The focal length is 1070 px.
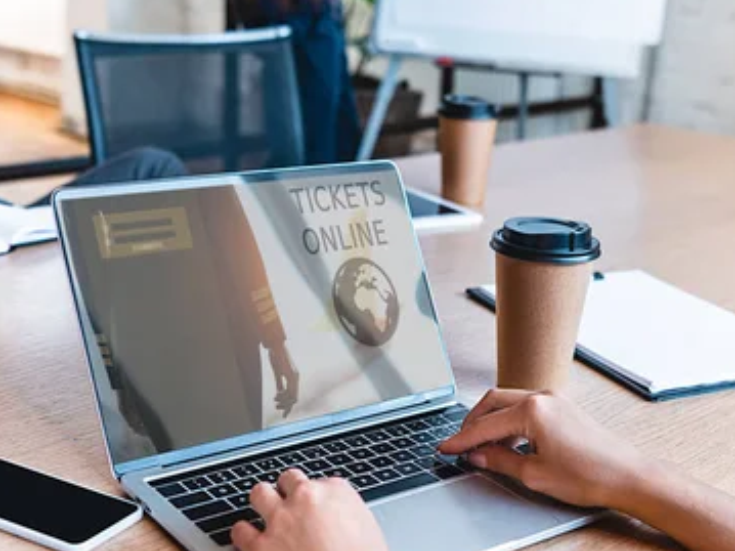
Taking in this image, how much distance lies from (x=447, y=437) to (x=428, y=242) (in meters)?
0.56

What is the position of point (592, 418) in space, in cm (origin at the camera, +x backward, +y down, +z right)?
(-82, 11, 18)

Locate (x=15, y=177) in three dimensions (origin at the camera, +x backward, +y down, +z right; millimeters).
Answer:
(-2809, -253, -909)

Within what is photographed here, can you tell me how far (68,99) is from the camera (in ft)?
16.0

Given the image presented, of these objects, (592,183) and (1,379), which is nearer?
(1,379)

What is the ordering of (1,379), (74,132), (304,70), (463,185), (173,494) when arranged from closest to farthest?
(173,494), (1,379), (463,185), (304,70), (74,132)

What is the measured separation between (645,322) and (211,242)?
0.50m

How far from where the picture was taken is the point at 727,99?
12.3ft

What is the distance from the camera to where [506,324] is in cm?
88

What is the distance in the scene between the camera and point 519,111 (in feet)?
12.5

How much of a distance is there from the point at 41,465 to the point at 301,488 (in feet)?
0.75

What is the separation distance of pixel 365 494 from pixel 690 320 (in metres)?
0.52

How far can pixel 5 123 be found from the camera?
195 inches

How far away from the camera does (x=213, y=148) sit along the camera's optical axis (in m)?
1.90

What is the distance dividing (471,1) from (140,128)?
1359 millimetres

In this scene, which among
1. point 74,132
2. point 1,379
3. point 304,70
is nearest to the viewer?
point 1,379

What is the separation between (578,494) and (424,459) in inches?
4.7

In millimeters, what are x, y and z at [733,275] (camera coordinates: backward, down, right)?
(-1288, 0, 449)

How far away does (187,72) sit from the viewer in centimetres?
184

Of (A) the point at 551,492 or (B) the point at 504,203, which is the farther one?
(B) the point at 504,203

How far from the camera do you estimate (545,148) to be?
6.39 ft

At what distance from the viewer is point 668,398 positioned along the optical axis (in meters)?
0.93

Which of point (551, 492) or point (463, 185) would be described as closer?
point (551, 492)
